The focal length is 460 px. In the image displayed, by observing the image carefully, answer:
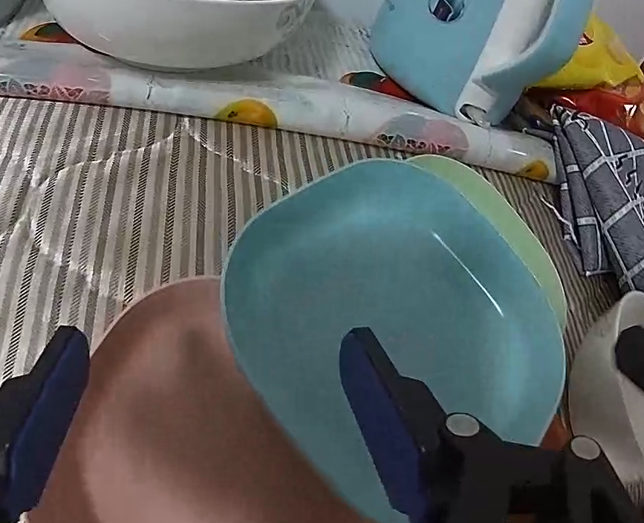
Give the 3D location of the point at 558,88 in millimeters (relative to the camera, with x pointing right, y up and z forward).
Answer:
(256, 167, 407)

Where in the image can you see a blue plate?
[386, 296]

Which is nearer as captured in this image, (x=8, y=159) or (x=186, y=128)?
(x=8, y=159)

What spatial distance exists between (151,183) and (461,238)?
0.524 ft

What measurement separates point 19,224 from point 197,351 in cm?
10.8

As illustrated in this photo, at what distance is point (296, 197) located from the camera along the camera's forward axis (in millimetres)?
177

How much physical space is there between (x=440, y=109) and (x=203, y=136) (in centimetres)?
19.7

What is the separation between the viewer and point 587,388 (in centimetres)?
22.5

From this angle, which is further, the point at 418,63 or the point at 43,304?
the point at 418,63

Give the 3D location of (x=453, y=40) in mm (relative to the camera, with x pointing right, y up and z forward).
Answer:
(107, 160, 308)

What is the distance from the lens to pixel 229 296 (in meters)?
0.147

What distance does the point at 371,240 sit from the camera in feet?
0.659

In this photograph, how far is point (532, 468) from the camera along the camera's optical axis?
0.076 m

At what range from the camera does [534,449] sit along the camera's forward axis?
81 mm

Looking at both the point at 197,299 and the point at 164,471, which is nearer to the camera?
the point at 164,471

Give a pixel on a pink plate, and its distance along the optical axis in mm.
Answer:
(193, 489), 158 mm

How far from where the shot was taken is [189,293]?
0.577 ft

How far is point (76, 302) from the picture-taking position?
17.9 centimetres

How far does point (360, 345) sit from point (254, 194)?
0.156 m

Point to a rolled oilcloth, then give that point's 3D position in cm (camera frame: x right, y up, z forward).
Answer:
[148,88], at (-9.7, 10.0, 23.5)
